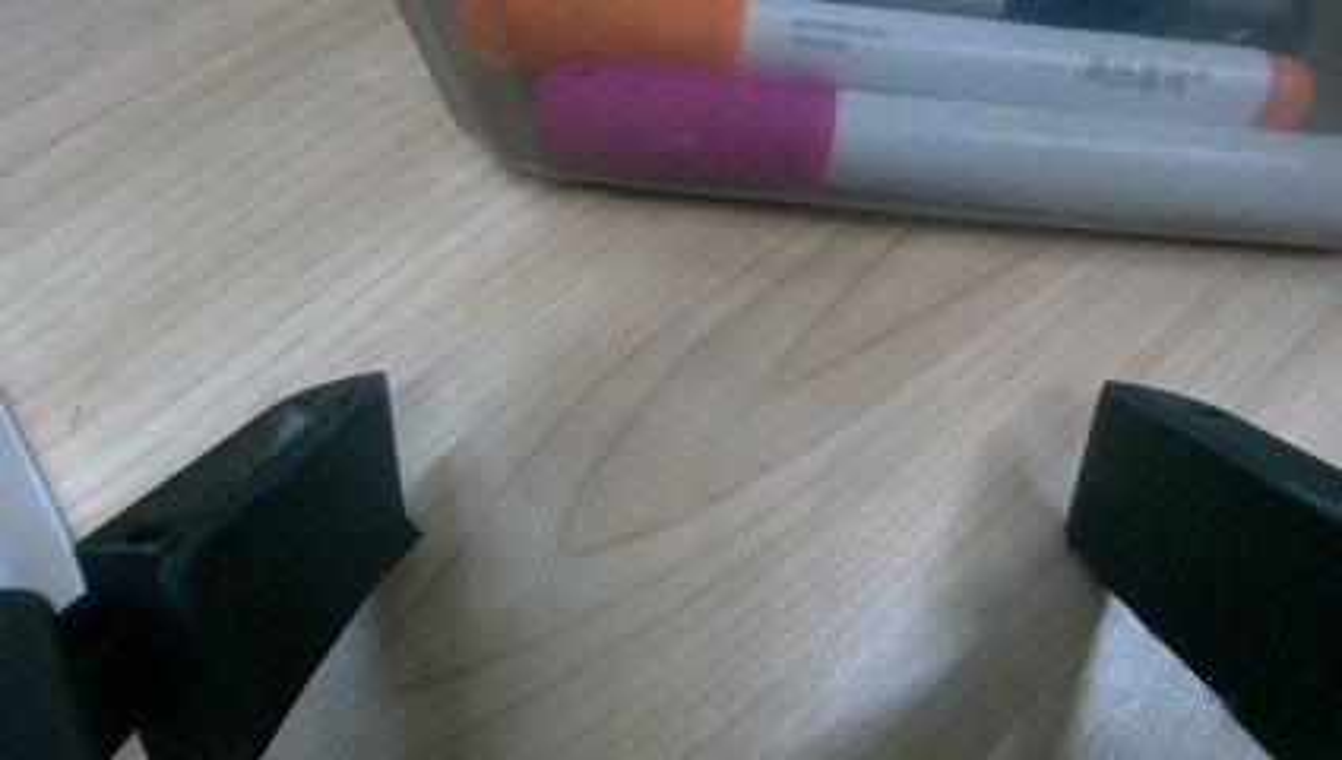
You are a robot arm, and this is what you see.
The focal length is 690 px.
the magenta-capped marker long side - 2 inches
estimated depth of the magenta-capped marker - 4 inches
